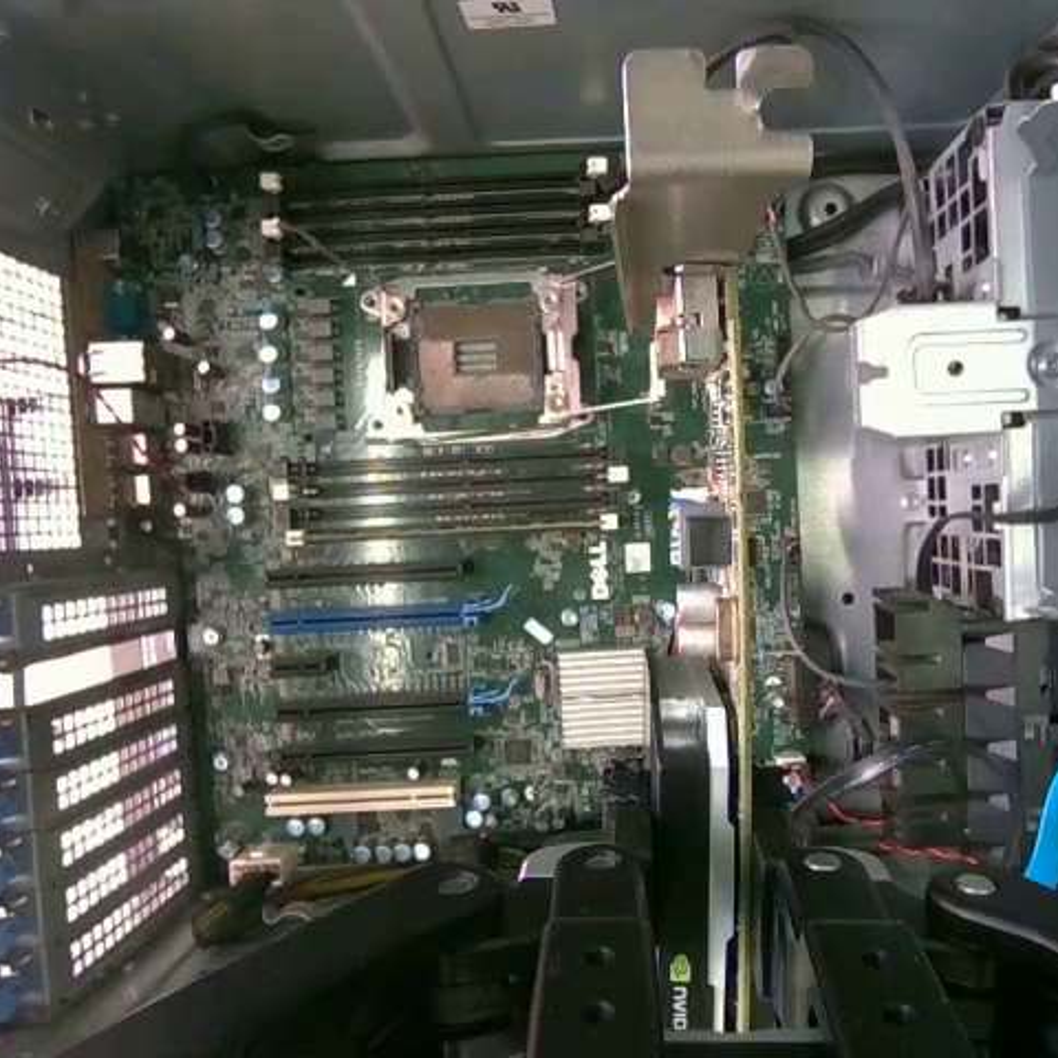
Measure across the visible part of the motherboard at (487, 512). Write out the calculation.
Physical size ≈ 30.2 cm
Edge pixels: (126, 527), (794, 500)
Size in pixels = √((794 - 126)² + (527 - 500)²) = 669 px
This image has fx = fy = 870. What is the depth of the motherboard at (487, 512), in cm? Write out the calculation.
Distance = focal length × physical size / size in pixels = 870 × 30.2 / 669 = 39.3 cm
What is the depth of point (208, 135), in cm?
35.9
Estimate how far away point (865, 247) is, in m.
0.415
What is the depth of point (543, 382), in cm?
39.5
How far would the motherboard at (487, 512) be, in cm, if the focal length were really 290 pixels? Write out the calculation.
Distance = focal length × physical size / size in pixels = 290 × 30.2 / 669 = 13.1 cm
